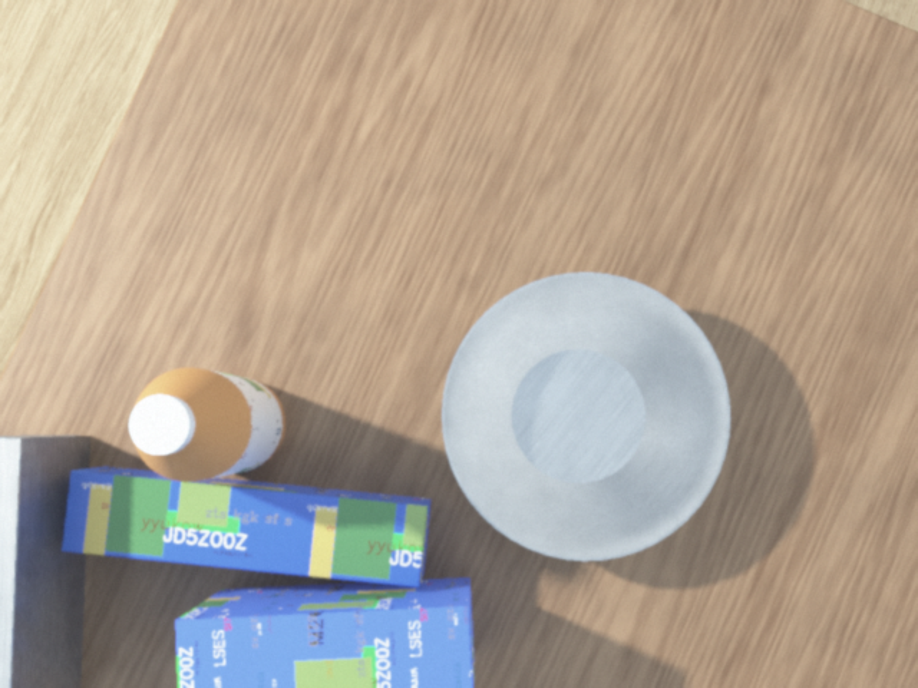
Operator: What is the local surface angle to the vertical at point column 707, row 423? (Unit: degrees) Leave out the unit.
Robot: 36
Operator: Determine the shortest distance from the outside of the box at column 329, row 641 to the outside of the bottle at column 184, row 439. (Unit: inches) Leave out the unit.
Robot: 3.0
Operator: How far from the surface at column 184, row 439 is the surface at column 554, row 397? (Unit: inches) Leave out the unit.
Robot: 11.1
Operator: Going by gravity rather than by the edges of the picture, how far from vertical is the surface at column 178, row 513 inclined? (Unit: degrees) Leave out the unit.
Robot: 90
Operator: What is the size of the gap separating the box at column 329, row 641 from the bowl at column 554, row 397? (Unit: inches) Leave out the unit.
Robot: 1.6
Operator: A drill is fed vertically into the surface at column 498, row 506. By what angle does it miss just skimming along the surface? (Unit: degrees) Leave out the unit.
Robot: 35
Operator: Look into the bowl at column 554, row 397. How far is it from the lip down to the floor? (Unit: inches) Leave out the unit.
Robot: 2.1
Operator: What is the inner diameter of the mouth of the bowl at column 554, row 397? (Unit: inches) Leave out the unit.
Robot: 6.9
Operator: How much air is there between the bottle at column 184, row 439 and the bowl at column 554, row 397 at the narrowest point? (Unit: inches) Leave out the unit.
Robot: 4.2
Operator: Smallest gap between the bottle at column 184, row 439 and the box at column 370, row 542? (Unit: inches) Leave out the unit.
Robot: 0.2
